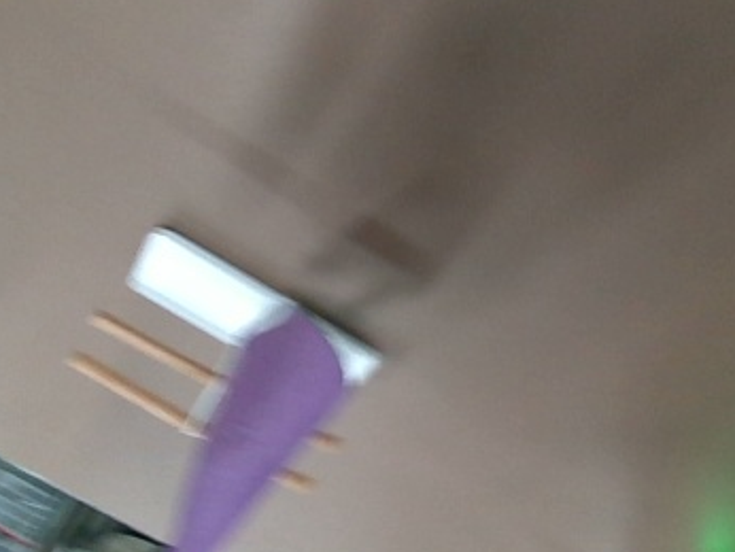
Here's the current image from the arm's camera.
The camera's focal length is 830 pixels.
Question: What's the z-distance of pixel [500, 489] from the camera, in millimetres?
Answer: About 884 millimetres.

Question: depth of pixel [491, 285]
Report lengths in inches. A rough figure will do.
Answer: About 26 inches.

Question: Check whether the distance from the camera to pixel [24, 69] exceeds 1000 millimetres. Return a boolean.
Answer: False

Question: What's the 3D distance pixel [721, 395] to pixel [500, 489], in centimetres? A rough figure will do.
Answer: About 29 centimetres.

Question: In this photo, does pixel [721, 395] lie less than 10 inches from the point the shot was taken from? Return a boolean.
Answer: False

